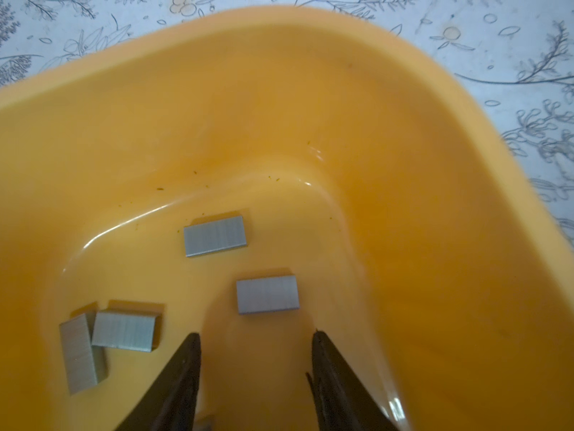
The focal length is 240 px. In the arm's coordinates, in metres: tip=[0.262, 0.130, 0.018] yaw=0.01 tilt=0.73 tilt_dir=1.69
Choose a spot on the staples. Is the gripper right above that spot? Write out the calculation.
Staples: at (268, 295)
Where the gripper would land: (254, 343)
Offset right in the picture ≈ 0.006 m
Offset up in the picture ≈ 0.018 m
Picture right, in the arm's axes = (cos(yaw), sin(yaw)) = (cos(0.01), sin(0.01)) = (1.000, 0.010)
Picture up, in the arm's axes = (-sin(yaw), cos(yaw)) = (-0.010, 1.000)
Move = offset right × picture right + offset up × picture up = 0.006 × (1.000, 0.010) + 0.018 × (-0.010, 1.000) = (0.006, 0.018) m
Goal = tip + move = (0.262, 0.130) + (0.006, 0.018) = (0.268, 0.148) m
Distance to move = √(0.006² + 0.018²) = 0.019 m
Lined up (within 0.02 m)? 0.019 < 0.02, so yes
